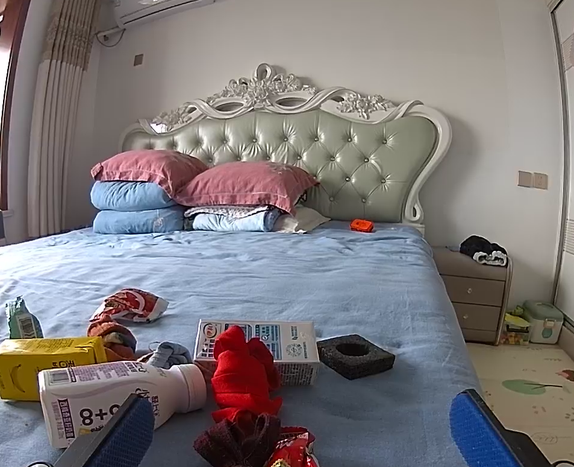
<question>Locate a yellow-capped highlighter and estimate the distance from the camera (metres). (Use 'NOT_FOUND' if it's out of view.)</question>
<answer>NOT_FOUND</answer>
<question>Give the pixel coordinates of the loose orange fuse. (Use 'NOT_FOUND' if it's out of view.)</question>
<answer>NOT_FOUND</answer>
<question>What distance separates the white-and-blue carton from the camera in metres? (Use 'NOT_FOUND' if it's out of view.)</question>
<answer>0.3 meters</answer>
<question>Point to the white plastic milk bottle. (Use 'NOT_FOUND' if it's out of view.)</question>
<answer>[103, 399]</answer>
